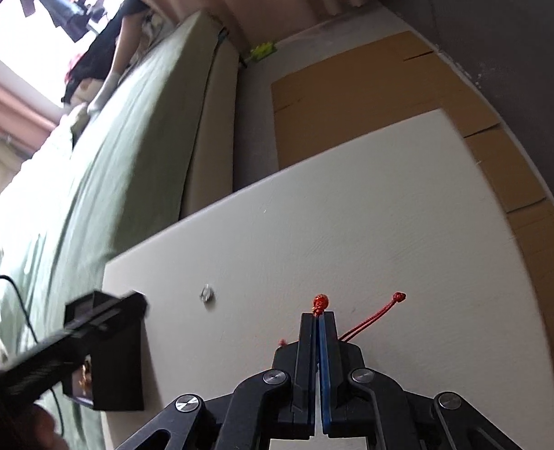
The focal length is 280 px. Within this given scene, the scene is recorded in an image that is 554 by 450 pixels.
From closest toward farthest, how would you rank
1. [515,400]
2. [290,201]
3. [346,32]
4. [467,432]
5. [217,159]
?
[467,432] < [515,400] < [290,201] < [217,159] < [346,32]

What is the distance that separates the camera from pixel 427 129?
6.64 inches

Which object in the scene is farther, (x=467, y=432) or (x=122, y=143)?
(x=122, y=143)

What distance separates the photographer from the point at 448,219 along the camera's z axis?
0.456 feet

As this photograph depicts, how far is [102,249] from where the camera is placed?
14.81 inches

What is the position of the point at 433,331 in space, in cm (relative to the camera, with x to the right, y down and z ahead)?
(8.0, 5.4, 12.0)

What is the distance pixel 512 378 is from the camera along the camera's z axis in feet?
0.28

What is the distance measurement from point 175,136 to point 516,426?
715 mm

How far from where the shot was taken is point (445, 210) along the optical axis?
5.59 inches

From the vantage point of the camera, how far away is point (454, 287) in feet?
0.41

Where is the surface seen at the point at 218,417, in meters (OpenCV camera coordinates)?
(-0.019, 0.054, 0.065)

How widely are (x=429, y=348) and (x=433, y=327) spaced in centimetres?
1.2

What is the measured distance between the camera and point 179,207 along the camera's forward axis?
543mm

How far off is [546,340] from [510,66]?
64.5 cm

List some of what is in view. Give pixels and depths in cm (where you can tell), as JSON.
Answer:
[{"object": "ring", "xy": [207, 293]}, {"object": "person", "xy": [115, 51]}, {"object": "red cord", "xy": [320, 302]}, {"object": "box", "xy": [122, 387], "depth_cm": 19.7}]

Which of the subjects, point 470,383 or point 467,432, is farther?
point 470,383

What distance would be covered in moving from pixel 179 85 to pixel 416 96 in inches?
27.02

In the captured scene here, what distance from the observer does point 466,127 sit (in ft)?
1.91
